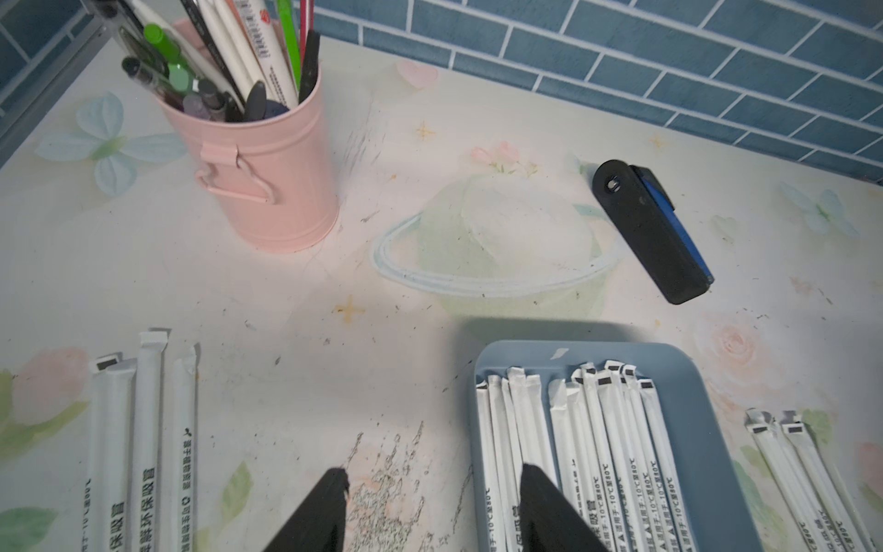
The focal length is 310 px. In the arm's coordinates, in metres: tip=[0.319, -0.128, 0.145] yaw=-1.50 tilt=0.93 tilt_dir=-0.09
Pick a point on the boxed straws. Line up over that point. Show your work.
Boxed straws: pixel (597, 431)
Spot straight below the gripper: (389, 460)
Offset right in the picture ≈ 0.159 m
Offset up in the picture ≈ 0.019 m
Picture right, in the arm's axes = (cos(yaw), sin(yaw)) = (cos(-1.50), sin(-1.50)) = (0.071, -0.997)
Picture up, in the arm's axes = (-sin(yaw), cos(yaw)) = (0.997, 0.071)
Move = offset right × picture right + offset up × picture up = 0.159 × (0.071, -0.997) + 0.019 × (0.997, 0.071) = (0.030, -0.157) m
Goal = tip + move = (0.319, -0.128) + (0.030, -0.157) = (0.349, -0.285) m
Length of the move = √(0.030² + (-0.157)²) = 0.160 m
Already lined up (within 0.02 m)? 0.160 ≥ 0.02, so no
